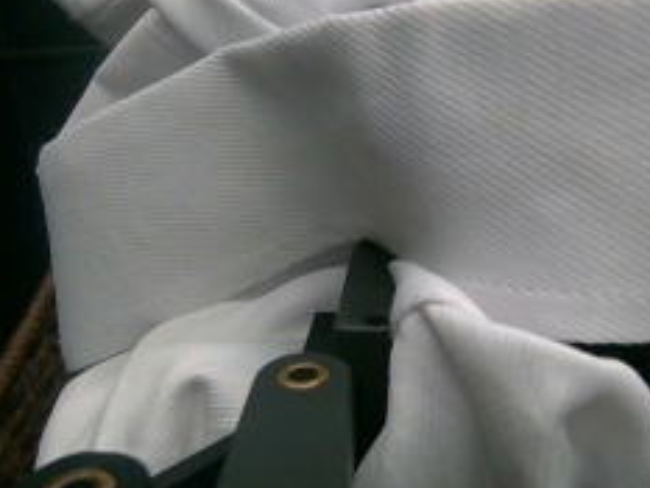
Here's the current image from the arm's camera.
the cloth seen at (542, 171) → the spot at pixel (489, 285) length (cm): 1.7
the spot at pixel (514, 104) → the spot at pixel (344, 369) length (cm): 4.0
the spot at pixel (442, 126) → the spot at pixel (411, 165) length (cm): 0.7
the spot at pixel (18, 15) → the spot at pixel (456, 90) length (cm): 115.5
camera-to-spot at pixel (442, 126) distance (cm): 8.0
